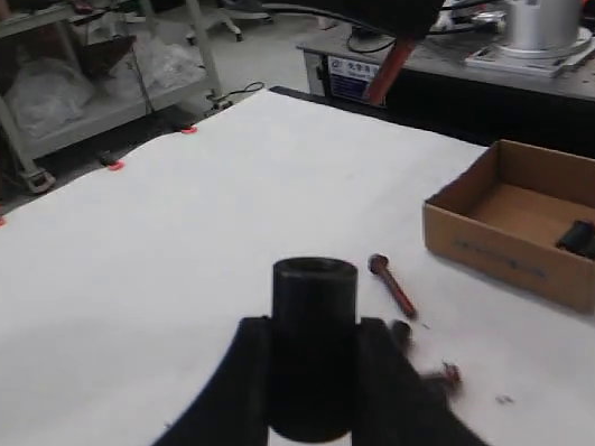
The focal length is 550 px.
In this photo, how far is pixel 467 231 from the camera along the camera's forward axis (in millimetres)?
460

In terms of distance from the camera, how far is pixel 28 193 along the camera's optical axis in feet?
7.653

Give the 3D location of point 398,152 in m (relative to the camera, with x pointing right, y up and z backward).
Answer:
(0.125, 0.087, -0.674)

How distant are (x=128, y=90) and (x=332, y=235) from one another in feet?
7.386

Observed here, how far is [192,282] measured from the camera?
1.748 ft

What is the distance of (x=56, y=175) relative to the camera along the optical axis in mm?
2446

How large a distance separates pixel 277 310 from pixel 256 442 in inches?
1.30

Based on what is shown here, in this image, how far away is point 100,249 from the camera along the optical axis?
60.9 centimetres

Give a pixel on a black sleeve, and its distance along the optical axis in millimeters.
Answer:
[314, 338], 102 millimeters

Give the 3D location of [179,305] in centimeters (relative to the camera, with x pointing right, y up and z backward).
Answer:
(-10.7, -7.5, -50.8)

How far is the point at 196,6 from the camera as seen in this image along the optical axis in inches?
99.04

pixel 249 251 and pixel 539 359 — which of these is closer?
pixel 539 359

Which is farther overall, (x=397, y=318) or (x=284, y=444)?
(x=397, y=318)

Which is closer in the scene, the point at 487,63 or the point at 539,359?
the point at 539,359

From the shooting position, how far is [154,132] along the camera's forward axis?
8.738 feet

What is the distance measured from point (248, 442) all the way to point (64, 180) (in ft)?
8.281

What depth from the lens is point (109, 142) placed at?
2.647 metres

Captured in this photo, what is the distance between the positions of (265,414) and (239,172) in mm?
630
